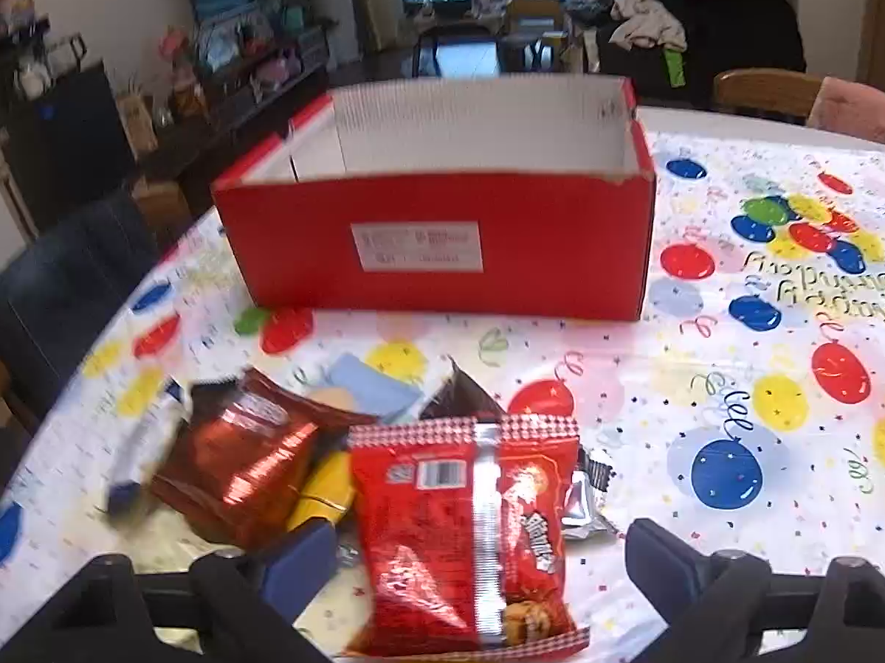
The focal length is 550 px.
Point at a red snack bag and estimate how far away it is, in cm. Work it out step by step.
Location: (459, 502)
Edge pixels: (360, 536), (562, 535)
Size in pixels = sqrt((562 - 360)^2 + (536 - 535)^2) = 202 px
Physical size ≈ 8.2 cm
Depth = focal length * physical size / size in pixels = 550 * 8.2 / 202 = 22.3 cm
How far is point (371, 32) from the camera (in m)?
4.01
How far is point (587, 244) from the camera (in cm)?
30.7
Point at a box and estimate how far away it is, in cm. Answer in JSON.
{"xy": [492, 196], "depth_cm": 29.2}
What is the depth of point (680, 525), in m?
0.25
